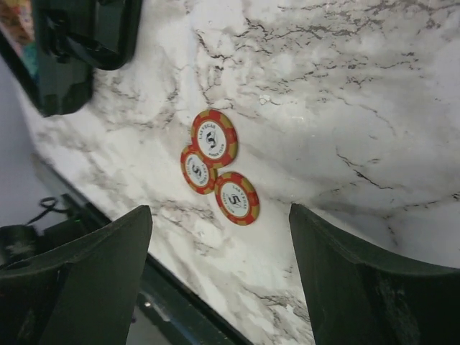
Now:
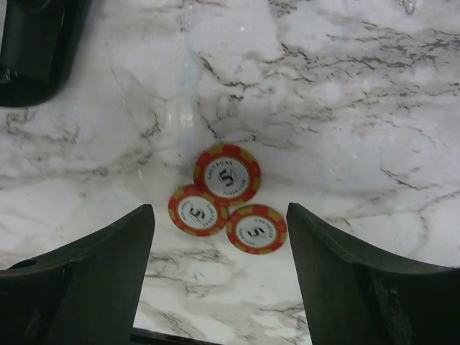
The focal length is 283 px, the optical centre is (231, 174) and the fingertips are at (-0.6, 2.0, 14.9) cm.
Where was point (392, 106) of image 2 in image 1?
[341, 80]
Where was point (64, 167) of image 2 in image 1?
[133, 118]
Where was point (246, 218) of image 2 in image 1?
[227, 183]
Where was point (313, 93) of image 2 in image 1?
[271, 64]
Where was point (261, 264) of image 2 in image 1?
[242, 236]
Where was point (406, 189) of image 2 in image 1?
[367, 185]
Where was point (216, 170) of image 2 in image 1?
[204, 132]
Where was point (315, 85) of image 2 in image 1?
[273, 56]
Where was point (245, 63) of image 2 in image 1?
[223, 37]
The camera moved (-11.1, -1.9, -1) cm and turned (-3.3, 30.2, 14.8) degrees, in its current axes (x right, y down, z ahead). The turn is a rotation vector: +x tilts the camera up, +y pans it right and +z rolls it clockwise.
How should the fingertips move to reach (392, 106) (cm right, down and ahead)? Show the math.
In image 1: (341, 80)
Lens distortion: small
Without the rotation = (341, 80) rotated by (3.3, -30.2, -14.8) degrees = (159, 60)
Disparity in x = 159 - 392 = -233 px
Pixels from centre = 159 - 231 = -72 px
Depth = (focal length * move right - pixels from centre * move ahead) / disparity = (283 * (-11.1) - (-72) * (-1)) / (-233) = (-3141.3 - 72) / (-233) = -3213.3 / (-233) = 13.8 cm
Right of the camera = (x - centre x) * depth / focal length = (392 - 231) * 13.8 / 283 = 7.9 cm
Down from the camera = (y - centre y) * depth / focal length = (106 - 174) * 13.8 / 283 = -3.3 cm
Offset = (right, down, depth) - fingertips = (7.9, -3.3, 13.8) - (-0.6, 2.0, 14.9) = (8.5, -5.3, -1.1) cm
Would the fingertips close on that exact spot? no
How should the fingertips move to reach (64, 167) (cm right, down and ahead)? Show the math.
In image 1: (133, 118)
Lens distortion: small
Without the rotation = (133, 118) rotated by (3.3, -30.2, -14.8) degrees = (-123, 136)
Disparity in x = -123 - 64 = -187 px
Pixels from centre = -123 - 231 = -354 px
Depth = (focal length * move right - pixels from centre * move ahead) / disparity = (283 * (-11.1) - (-354) * (-1)) / (-187) = (-3141.3 - 354) / (-187) = -3495.3 / (-187) = 18.7 cm
Right of the camera: about -11.2 cm
Down from the camera: about -0.5 cm
Offset = (right, down, depth) - fingertips = (-11.2, -0.5, 18.7) - (-0.6, 2.0, 14.9) = (-10.6, -2.5, 3.8) cm
Would the fingertips close on that exact spot? no
